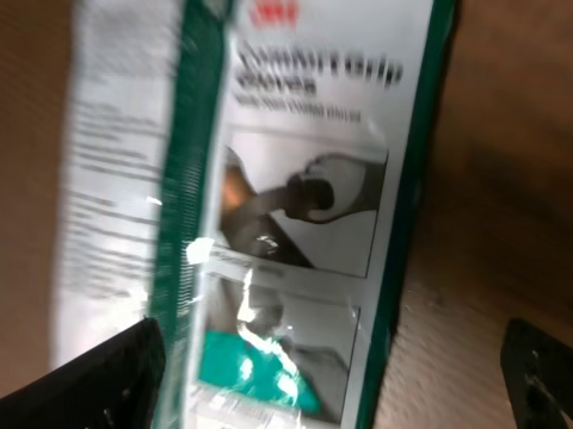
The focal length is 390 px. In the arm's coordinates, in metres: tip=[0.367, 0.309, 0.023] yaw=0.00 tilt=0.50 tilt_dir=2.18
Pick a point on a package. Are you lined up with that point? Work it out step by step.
Package: pixel (253, 106)
Going straight down, the gripper lands at: (357, 319)
Offset right in the image ≈ -0.033 m
Offset up in the image ≈ 0.069 m
Image right, in the arm's axes = (cos(yaw), sin(yaw)) = (cos(0.00), sin(0.00)) = (1.000, 0.000)
Image up, in the arm's axes = (-sin(yaw), cos(yaw)) = (0.000, 1.000)
Move = offset right · image right + offset up · image up = -0.033 · (1.000, 0.000) + 0.069 · (0.000, 1.000) = (-0.033, 0.069) m
New position = tip + move = (0.367, 0.309) + (-0.033, 0.069) = (0.334, 0.378) m
Length of the move = √((-0.033)² + 0.069²) = 0.076 m
Lined up (within 0.02 m)? 0.076 ≥ 0.02, so no
